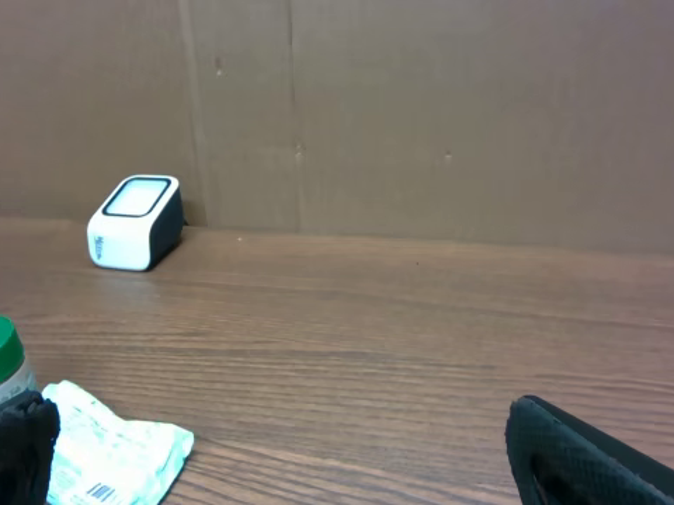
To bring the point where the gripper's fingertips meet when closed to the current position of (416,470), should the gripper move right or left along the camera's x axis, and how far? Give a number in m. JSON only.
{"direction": "right", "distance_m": 0.061}

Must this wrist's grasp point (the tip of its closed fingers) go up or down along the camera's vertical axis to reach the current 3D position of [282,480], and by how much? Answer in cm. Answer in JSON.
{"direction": "down", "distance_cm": 11.2}

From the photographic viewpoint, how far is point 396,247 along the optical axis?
60.7 centimetres

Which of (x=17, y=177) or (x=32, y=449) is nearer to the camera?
(x=32, y=449)

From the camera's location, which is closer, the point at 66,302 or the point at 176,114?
the point at 66,302

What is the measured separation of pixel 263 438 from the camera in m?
0.32

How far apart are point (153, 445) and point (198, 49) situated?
0.49 m

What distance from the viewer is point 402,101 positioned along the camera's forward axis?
0.56 metres

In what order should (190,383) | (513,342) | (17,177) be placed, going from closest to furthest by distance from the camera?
1. (190,383)
2. (513,342)
3. (17,177)

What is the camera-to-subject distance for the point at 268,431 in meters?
0.33

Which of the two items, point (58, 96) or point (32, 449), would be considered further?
point (58, 96)

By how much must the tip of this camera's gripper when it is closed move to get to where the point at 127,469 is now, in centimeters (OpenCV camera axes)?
(-12.1, 10.2, 17.8)

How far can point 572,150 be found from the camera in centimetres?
55.6

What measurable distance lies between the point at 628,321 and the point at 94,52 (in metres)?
0.72

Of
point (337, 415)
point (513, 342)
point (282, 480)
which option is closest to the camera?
point (282, 480)

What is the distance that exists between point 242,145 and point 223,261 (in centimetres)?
16.8

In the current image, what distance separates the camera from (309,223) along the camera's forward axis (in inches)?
25.70

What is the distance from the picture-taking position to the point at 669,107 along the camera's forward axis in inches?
20.54

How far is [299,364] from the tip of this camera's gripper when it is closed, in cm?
30.8

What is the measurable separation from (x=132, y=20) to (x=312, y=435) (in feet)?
1.85

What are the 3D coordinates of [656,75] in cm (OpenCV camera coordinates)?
(33.4, -18.7, 51.1)

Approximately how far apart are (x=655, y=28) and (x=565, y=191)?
0.596ft

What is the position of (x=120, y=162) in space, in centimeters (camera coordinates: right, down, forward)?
(-33.2, -13.9, 66.6)

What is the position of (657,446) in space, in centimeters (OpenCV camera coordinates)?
(21.3, 13.0, 32.6)

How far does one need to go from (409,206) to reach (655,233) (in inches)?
11.36

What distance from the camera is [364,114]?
57.6 cm

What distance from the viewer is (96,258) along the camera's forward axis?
0.55m
